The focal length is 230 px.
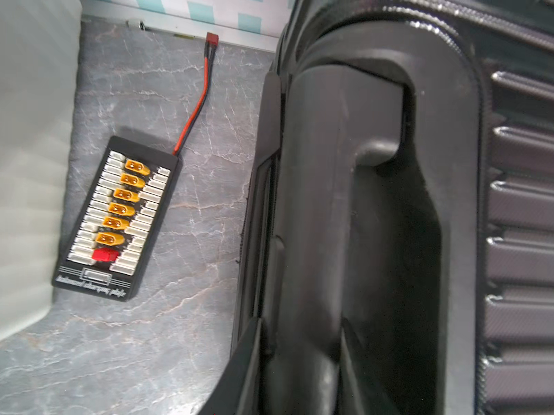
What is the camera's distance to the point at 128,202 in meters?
0.242

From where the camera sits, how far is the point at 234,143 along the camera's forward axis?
27.6 centimetres

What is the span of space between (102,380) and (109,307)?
0.212 ft

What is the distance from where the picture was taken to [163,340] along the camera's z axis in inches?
9.93

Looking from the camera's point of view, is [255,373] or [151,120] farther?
[151,120]

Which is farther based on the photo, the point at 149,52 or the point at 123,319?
the point at 149,52

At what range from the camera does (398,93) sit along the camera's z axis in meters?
0.081

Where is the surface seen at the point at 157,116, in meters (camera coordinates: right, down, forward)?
(-0.130, -0.094, 0.265)

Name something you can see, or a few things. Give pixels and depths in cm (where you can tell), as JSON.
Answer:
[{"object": "charging board", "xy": [115, 216], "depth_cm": 23.7}, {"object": "top handle", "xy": [312, 216]}]

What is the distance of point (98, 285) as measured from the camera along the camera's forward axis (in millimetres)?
231

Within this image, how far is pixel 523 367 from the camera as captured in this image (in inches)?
3.78

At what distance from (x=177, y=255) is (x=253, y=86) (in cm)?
20.5

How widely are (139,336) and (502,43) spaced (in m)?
0.336

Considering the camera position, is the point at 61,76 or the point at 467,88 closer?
the point at 467,88

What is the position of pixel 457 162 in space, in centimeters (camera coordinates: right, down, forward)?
(6.6, -1.5, 8.0)

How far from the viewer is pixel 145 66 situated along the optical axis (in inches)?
10.53

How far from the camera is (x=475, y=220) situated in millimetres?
79

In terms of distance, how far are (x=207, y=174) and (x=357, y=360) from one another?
0.238 m
